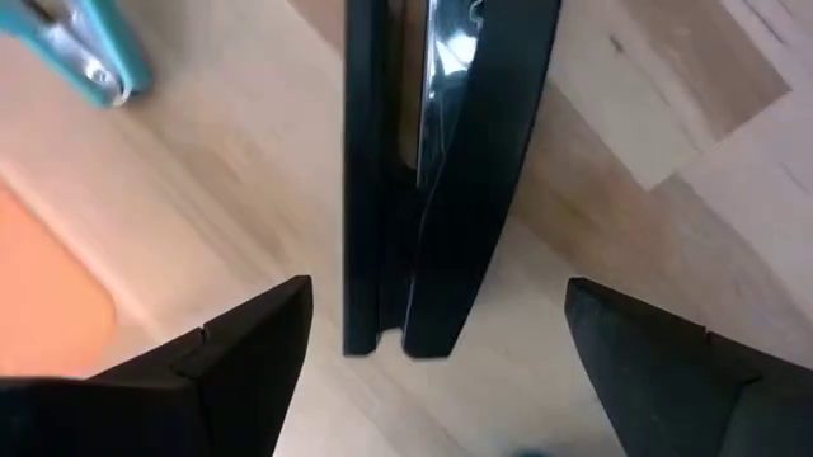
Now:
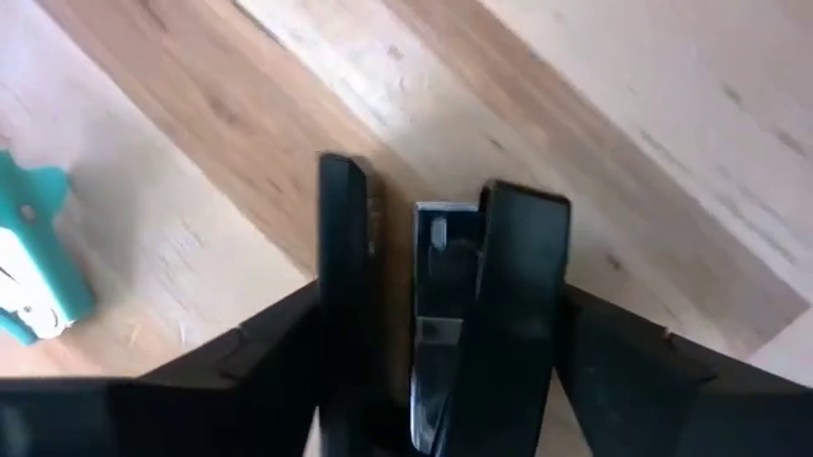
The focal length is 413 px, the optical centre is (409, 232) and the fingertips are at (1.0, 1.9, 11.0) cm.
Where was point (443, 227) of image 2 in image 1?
out of view
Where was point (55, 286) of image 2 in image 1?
[119, 52]
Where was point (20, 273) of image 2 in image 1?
[92, 39]
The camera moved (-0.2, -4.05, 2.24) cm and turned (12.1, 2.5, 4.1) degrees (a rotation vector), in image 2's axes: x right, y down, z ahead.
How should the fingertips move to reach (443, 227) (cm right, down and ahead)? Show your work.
Match in image 1: out of view, so can't triangulate
Depth by eye ≈ 9.1 cm
Right of the camera = (x − centre x) × depth / focal length = (443 − 409) × 9.1 / 413 = 0.7 cm
Down from the camera = (y − centre y) × depth / focal length = (227 − 232) × 9.1 / 413 = -0.1 cm
Offset = (right, down, depth) − fingertips = (0.7, -0.1, 9.1) − (1.0, 1.9, 11.0) = (-0.3, -2.0, -1.9) cm
Would closing now pinch that exact spot? no
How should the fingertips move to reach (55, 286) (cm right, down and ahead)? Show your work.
Match in image 1: (119, 52)
Lens distortion: small
Without the rotation = (119, 52) rotated by (-12.1, -2.5, -4.1) degrees = (101, 165)
Shift in y = 165 − 286 = -121 px
Pixels from centre = 165 − 232 = -67 px
Depth = (focal length × move down − pixels from centre × move ahead) / shift = (413 × (-4.05) − (-67) × 2.24) / (-121) = (-1672.65 − (-150.08)) / (-121) = -1522.57 / (-121) = 12.6 cm
Right of the camera ≈ -11.0 cm
Down from the camera ≈ 1.7 cm
Offset = (right, down, depth) − fingertips = (-11.0, 1.7, 12.6) − (1.0, 1.9, 11.0) = (-12.0, -0.2, 1.6) cm
Would closing now pinch that exact spot? no
